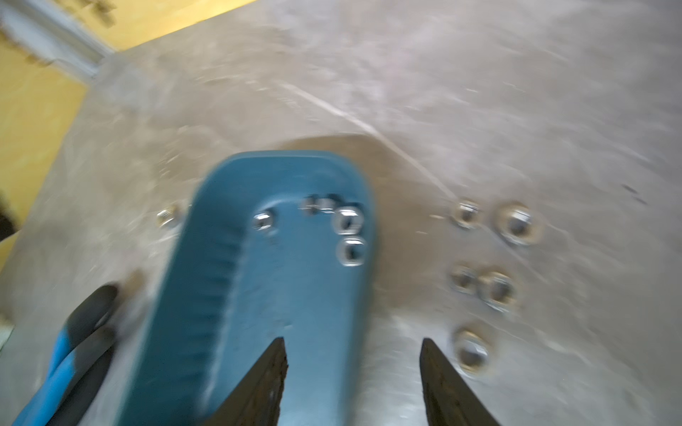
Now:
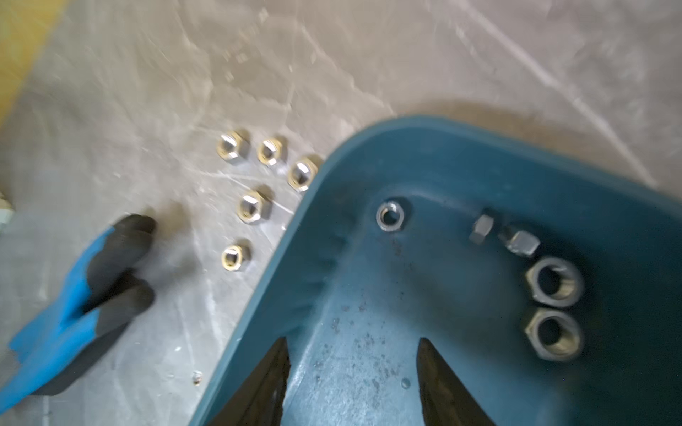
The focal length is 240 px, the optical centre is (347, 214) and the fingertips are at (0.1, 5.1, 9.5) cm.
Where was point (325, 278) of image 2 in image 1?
[227, 275]
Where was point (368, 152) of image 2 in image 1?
[222, 182]
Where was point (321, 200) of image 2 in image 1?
[198, 219]
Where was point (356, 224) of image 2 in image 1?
[244, 234]
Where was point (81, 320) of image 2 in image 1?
[62, 362]
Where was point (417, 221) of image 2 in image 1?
[282, 218]
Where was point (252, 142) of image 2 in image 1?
[182, 209]
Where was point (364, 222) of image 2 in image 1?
[249, 231]
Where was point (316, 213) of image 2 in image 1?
[198, 226]
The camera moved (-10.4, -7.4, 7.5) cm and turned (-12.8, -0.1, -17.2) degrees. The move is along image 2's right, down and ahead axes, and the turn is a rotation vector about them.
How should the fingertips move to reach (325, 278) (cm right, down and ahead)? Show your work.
Match in image 1: (227, 275)
Lens distortion: small
Corrected for the turn = (227, 275) rotated by (12.8, 0.1, 17.2) degrees = (225, 184)
Parallax in x = 225 − 325 = -100 px
Pixels from centre = 225 − 347 = -122 px
Depth = (focal length × move right − pixels from centre × move ahead) ÷ parallax = (240 × (-10.4) − (-122) × 7.5) ÷ (-100) = (-2496 − (-915)) ÷ (-100) = -1581 ÷ (-100) = 15.8 cm
Right of the camera ≈ -1.5 cm
Down from the camera ≈ 4.0 cm
Offset = (right, down, depth) − fingertips = (-1.5, 4.0, 15.8) − (0.1, 5.1, 9.5) = (-1.6, -1.1, 6.3) cm
Between the fingers? no
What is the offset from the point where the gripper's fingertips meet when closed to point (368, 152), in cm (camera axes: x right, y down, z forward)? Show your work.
Match in image 1: (222, 182)
Lens distortion: small
Corrected for the turn = (222, 182) rotated by (12.8, 0.1, 17.2) degrees = (238, 86)
Parallax in x = 238 − 368 = -130 px
Pixels from centre = 238 − 347 = -109 px
Depth = (focal length × move right − pixels from centre × move ahead) ÷ parallax = (240 × (-10.4) − (-109) × 7.5) ÷ (-130) = (-2496 − (-817.5)) ÷ (-130) = -1678.5 ÷ (-130) = 12.9 cm
Right of the camera ≈ 1.1 cm
Down from the camera ≈ -3.1 cm
Offset = (right, down, depth) − fingertips = (1.1, -3.1, 12.9) − (0.1, 5.1, 9.5) = (1.0, -8.2, 3.4) cm
Between the fingers? no
